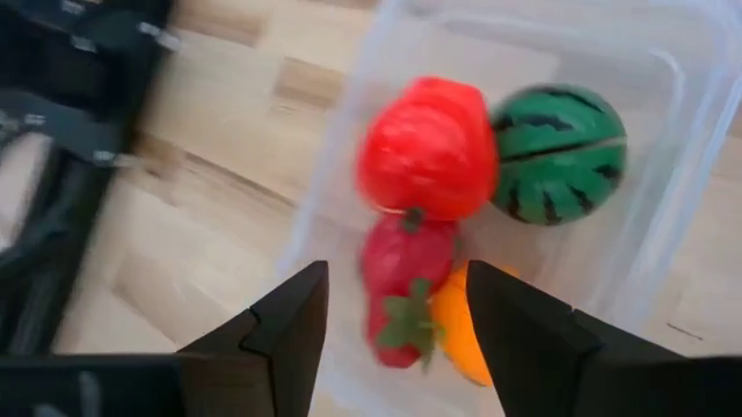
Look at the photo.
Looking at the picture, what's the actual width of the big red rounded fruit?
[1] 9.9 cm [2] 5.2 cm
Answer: 2
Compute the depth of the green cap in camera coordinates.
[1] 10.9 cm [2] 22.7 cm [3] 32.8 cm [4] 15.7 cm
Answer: 4
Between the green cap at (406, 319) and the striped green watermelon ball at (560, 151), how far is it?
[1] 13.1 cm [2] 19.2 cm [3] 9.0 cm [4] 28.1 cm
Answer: 3
